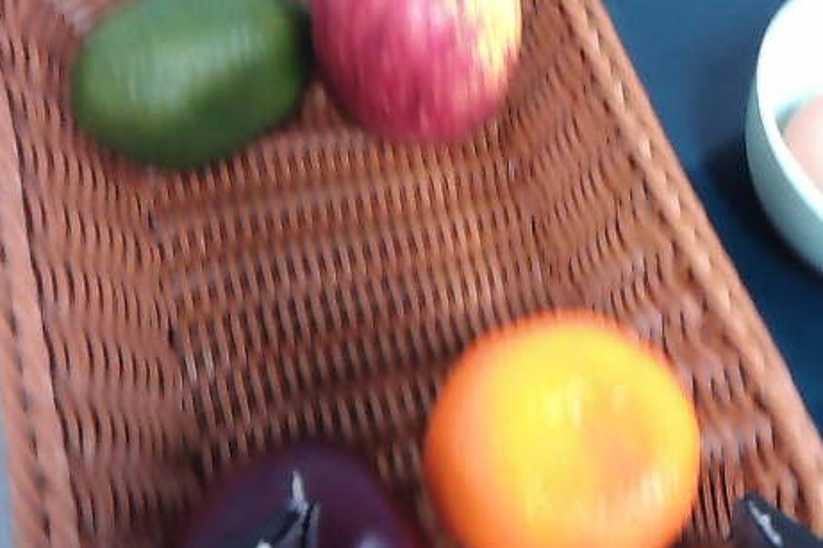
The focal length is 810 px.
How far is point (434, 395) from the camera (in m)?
0.27
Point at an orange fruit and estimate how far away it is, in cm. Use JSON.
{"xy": [563, 440], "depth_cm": 20.7}
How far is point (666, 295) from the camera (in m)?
0.25
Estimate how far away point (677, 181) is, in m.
0.26
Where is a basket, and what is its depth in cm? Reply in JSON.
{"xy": [288, 291], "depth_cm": 27.6}
